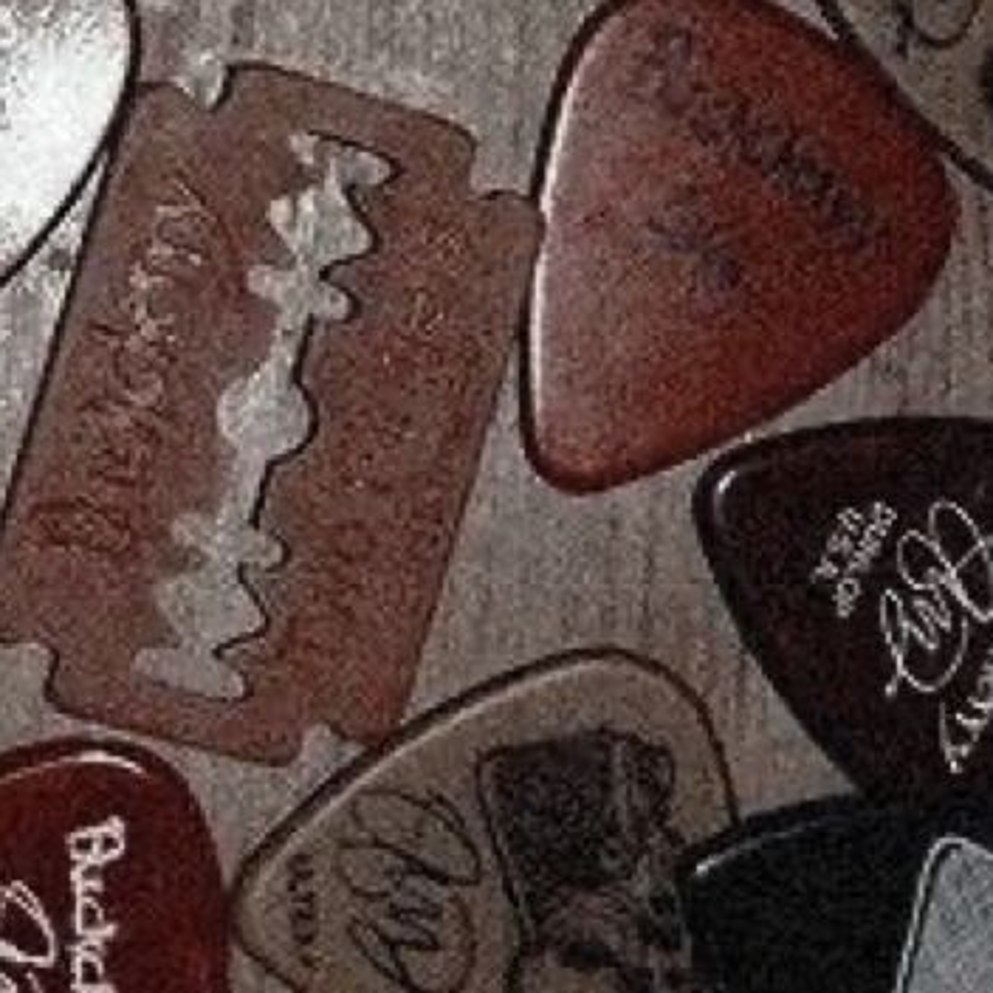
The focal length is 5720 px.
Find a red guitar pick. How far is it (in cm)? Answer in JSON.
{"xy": [712, 232], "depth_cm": 31.4}
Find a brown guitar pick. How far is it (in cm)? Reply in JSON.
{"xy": [263, 418], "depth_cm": 30.6}
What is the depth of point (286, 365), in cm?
30.6
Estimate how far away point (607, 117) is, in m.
0.312
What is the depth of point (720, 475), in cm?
31.4
